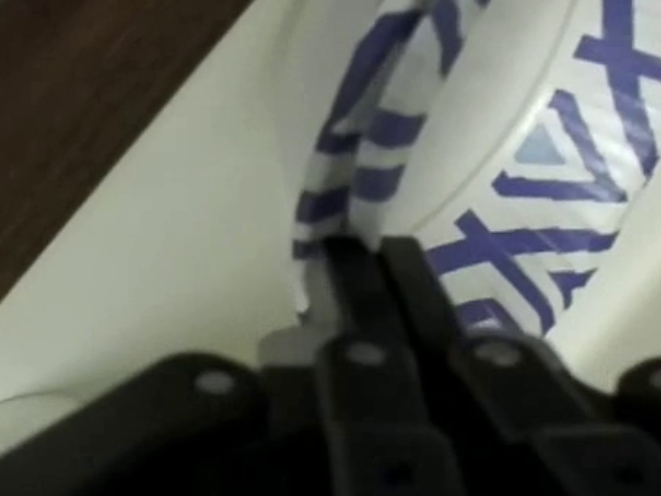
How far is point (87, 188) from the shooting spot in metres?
0.20

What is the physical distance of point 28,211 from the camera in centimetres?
20.4

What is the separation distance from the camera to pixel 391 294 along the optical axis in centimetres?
15.4

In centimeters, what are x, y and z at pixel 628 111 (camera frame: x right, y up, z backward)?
(6.9, 3.2, -26.4)

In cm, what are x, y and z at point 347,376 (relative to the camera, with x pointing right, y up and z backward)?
(0.2, -1.5, -12.5)

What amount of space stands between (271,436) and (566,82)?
0.517 feet

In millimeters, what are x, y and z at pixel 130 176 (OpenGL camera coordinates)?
(-39, 14, -204)

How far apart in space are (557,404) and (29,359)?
127 mm

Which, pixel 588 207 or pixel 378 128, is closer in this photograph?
pixel 378 128

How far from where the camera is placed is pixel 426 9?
0.562 ft

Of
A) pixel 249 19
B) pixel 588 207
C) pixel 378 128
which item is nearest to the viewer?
pixel 378 128

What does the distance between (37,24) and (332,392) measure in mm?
130

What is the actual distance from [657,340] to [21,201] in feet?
1.05

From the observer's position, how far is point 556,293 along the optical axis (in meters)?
0.27

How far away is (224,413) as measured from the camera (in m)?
0.12

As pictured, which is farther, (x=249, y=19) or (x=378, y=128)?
(x=249, y=19)

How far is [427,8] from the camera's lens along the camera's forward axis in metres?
0.17

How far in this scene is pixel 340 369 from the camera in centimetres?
12.7

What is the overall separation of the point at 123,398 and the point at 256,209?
0.12 m

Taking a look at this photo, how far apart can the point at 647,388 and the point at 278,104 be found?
0.361 ft

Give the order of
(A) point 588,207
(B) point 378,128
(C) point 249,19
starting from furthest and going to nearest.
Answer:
(A) point 588,207 > (C) point 249,19 > (B) point 378,128

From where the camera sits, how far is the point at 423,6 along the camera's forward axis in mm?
171
